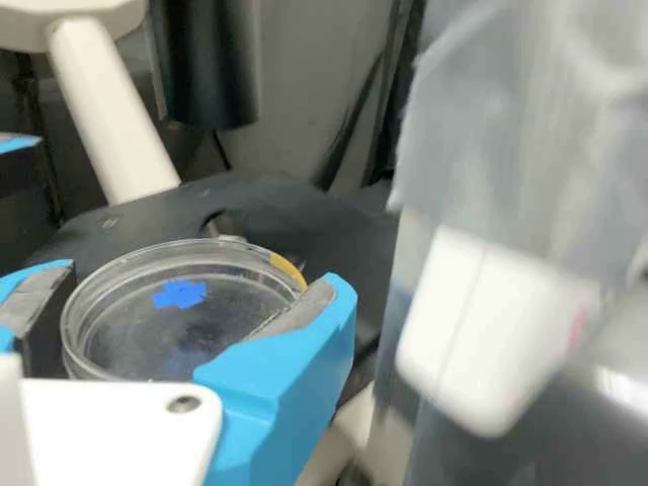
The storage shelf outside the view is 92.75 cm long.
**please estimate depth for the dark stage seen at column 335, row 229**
27.2 centimetres.

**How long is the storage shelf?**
The storage shelf is 92.75 cm long.

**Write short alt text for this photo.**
Blue gripper fingers around a clear round dish

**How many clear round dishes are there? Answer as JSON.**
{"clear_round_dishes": 1}

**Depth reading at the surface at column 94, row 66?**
31.6 centimetres.

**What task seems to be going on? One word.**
Gripping

